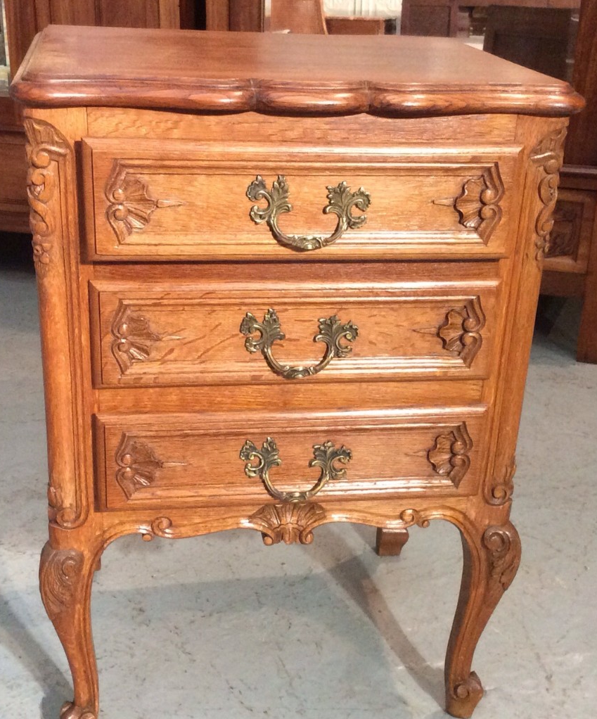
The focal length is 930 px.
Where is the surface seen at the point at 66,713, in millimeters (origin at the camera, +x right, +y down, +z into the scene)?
(-282, 430, 1137)

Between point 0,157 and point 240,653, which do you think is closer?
point 240,653

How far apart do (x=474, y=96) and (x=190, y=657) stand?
0.84 m

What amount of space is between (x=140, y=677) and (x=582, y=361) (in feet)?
4.92

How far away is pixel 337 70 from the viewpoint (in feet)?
3.26

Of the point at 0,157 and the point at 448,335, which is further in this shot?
the point at 0,157

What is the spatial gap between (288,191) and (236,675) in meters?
0.70

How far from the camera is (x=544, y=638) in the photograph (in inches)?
53.7

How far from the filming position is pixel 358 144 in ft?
3.02

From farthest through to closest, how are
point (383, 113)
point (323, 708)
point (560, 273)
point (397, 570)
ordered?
1. point (560, 273)
2. point (397, 570)
3. point (323, 708)
4. point (383, 113)

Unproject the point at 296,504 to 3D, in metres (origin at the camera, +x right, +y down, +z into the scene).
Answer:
(0.00, 0.17, 1.07)

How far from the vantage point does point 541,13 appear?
7.58 feet

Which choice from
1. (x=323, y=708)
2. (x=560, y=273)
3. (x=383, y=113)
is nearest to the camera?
(x=383, y=113)

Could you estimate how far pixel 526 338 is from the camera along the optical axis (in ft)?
3.37

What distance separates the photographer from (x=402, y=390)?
1.03 meters

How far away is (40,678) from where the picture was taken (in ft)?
4.13

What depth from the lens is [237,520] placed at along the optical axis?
3.50 ft

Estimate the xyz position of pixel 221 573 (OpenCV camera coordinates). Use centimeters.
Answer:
(-12, 34, 150)

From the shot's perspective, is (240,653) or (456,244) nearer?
(456,244)

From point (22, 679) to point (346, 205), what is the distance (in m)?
0.79

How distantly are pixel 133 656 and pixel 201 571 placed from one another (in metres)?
0.22

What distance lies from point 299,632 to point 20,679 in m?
0.39

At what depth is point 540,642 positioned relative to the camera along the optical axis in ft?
4.45
